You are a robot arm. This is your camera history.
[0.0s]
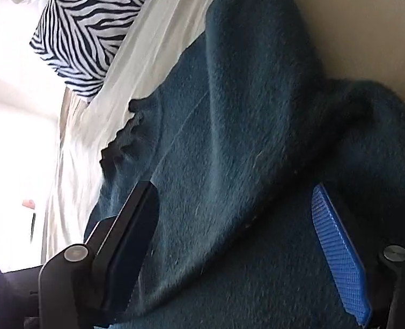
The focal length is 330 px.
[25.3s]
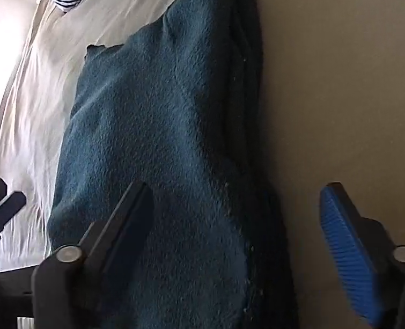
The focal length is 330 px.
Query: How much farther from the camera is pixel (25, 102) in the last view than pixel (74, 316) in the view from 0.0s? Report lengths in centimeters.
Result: 71.9 centimetres
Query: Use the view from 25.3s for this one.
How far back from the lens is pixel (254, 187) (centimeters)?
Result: 18.0 centimetres
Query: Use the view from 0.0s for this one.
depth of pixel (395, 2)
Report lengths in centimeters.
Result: 13.1 centimetres
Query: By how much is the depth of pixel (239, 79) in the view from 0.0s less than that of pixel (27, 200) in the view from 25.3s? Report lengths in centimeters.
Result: 33.1 centimetres
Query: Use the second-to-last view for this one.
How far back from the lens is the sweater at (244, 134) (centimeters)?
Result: 18.8 centimetres
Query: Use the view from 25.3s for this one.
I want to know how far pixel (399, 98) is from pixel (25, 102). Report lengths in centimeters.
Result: 86.3 centimetres
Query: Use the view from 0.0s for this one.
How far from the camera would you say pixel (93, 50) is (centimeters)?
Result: 81.8 centimetres
